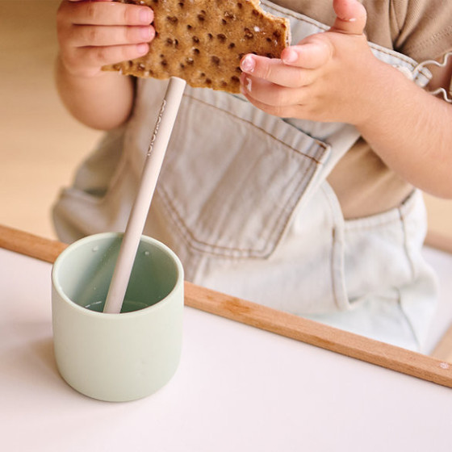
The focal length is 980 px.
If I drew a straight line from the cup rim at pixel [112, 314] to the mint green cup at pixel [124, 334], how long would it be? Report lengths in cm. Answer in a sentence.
The actual distance between the cup rim at pixel [112, 314] and the mint green cup at pixel [124, 334] is close to 1.2 centimetres.
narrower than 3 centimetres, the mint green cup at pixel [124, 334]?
Nope.
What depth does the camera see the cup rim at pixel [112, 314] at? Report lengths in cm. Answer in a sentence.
From the lens, the cup rim at pixel [112, 314] is about 47.2 centimetres away.
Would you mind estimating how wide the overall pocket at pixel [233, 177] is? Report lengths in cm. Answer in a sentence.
The overall pocket at pixel [233, 177] has a width of 10.3 centimetres.
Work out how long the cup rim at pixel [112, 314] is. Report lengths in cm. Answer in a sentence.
Measured end to end, the cup rim at pixel [112, 314] is approximately 6.6 centimetres.
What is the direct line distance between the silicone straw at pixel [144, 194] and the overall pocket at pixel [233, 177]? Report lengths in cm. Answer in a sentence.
From the silicone straw at pixel [144, 194] to the overall pocket at pixel [233, 177] it is 23.8 centimetres.
